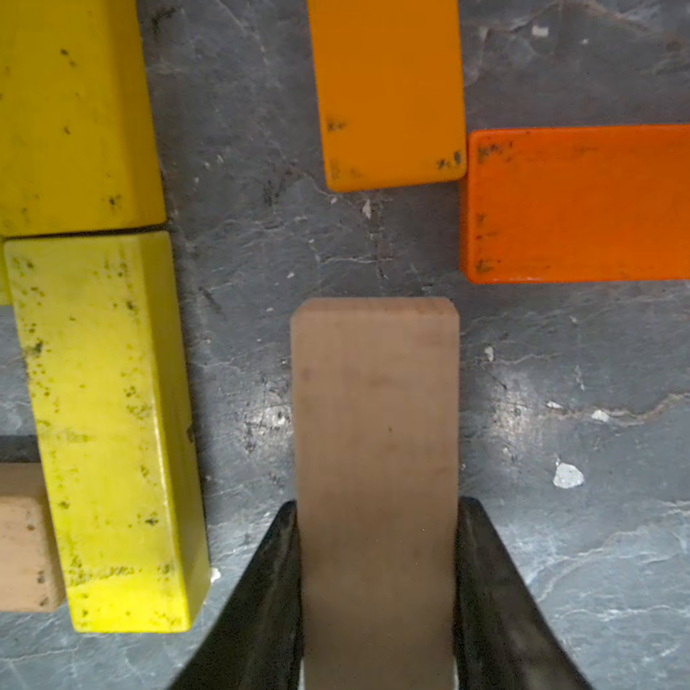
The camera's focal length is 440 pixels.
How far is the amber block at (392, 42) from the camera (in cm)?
8.3
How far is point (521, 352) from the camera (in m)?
0.107
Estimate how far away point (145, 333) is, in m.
0.094
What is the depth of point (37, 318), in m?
0.094
